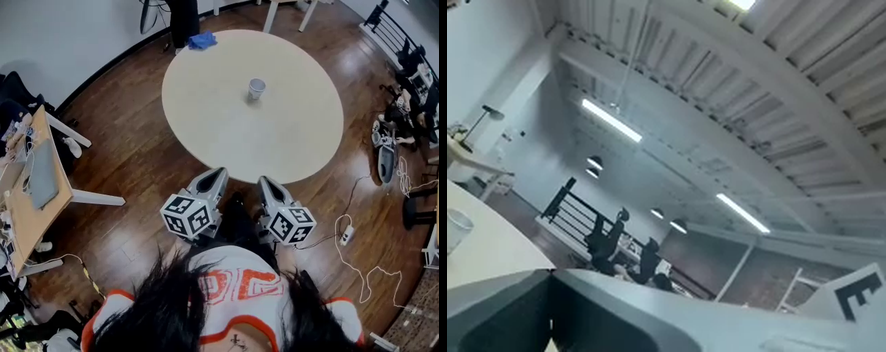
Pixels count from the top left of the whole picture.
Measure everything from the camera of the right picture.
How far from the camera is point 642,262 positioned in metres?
3.076

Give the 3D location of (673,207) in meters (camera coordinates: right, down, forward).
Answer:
(0.130, 0.590, 4.828)

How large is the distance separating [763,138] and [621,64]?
1964 millimetres

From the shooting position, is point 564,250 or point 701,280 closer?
point 564,250

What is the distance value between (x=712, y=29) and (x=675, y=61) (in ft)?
2.789

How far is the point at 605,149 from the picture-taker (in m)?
4.575

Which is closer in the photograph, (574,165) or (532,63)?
(532,63)

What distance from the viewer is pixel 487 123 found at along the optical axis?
7.223ft

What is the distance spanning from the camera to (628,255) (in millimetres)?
3523

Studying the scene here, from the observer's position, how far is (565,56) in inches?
111.78

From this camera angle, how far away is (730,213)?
196.30 inches

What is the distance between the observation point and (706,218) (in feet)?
16.506

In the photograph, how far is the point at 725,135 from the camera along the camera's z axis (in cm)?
327.1

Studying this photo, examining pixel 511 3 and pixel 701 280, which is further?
pixel 701 280

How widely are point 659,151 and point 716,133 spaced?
1.596 m

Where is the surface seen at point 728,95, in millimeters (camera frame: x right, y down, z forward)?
(704, -846, 2719)

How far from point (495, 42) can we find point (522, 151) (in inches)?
107.07
